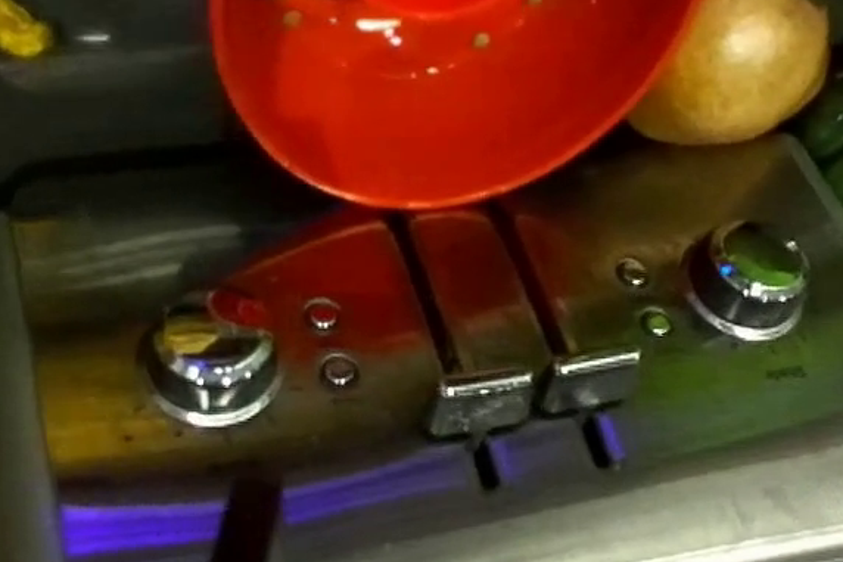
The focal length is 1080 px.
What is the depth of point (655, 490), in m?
0.293
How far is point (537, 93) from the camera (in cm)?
32.9
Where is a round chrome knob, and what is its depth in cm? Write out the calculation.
Location: (747, 266)
Edge pixels: (690, 281), (808, 281)
Apparent size = 808 − 690 = 118 px
Physical size ≈ 3.4 cm
Distance from the camera = focal length × physical size / apparent size = 1080 × 3.4 / 118 = 31.1 cm
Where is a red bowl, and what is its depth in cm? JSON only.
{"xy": [413, 111], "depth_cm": 33.2}
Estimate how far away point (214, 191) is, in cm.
32.4
